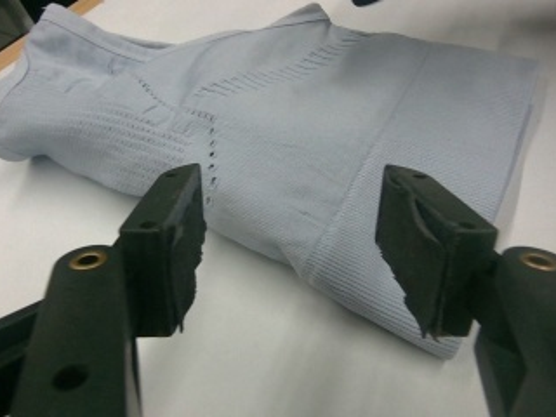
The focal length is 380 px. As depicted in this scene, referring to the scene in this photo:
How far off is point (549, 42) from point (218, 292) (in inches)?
10.11

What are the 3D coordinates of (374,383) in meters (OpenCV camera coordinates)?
(0.034, 0.062, 0.134)

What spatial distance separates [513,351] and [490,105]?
0.16 meters

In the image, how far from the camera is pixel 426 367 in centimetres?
13.5

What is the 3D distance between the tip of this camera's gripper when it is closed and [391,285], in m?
0.05

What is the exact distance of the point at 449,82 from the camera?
20.6cm

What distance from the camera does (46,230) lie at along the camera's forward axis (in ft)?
0.67

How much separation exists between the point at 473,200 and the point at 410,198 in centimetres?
8.8

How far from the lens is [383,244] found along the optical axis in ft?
0.35

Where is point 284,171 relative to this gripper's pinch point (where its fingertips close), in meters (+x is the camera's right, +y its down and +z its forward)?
(-0.004, -0.018, 0.048)

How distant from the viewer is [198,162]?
168 millimetres

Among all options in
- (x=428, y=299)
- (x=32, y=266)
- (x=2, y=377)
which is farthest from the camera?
(x=32, y=266)

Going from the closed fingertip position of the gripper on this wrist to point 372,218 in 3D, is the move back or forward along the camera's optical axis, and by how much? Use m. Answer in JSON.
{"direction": "forward", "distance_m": 0.044}

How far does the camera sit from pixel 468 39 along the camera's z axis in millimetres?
258

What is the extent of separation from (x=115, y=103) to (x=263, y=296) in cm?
12.1

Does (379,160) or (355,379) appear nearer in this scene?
(355,379)

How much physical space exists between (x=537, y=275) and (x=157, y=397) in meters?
0.13

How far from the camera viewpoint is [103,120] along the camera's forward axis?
18.4 cm

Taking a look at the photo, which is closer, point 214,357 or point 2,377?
point 2,377

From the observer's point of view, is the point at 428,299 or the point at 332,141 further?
the point at 332,141

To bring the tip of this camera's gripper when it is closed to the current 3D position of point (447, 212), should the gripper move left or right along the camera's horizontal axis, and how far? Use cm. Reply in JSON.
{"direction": "right", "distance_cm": 3.0}

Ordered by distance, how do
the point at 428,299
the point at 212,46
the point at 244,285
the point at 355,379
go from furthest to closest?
the point at 212,46
the point at 244,285
the point at 355,379
the point at 428,299

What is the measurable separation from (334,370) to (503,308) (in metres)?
0.08

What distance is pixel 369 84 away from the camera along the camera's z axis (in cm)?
20.8

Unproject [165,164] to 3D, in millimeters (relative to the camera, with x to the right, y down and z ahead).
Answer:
(-51, -20, 170)

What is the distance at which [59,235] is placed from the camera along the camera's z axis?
0.20 metres

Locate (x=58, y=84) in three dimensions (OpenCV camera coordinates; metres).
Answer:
(-0.135, -0.077, 0.226)
